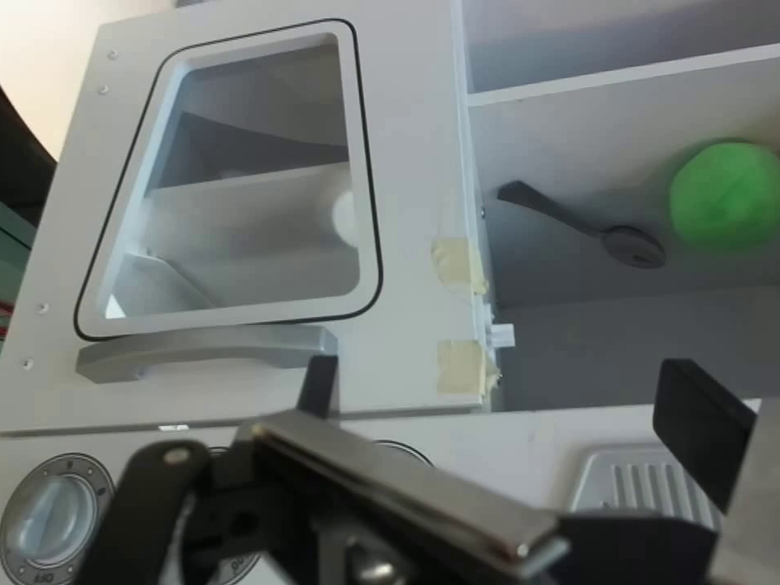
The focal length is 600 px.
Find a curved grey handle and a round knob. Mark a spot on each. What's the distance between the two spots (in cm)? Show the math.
Curved grey handle: pixel (115, 360), depth ~ 27.2 cm
Round knob: pixel (54, 510), depth ~ 26.5 cm
Offset across the image ~ 7.0 cm
Depth offset = 27.2 - 26.5 = 0.7 cm
Total distance = sqrt(offset across the image**2 + depth offset**2) = sqrt(7.0**2 + 0.7**2) = 7.0 cm
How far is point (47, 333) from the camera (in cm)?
31.5
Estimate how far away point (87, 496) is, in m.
0.269
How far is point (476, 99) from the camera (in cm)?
33.2
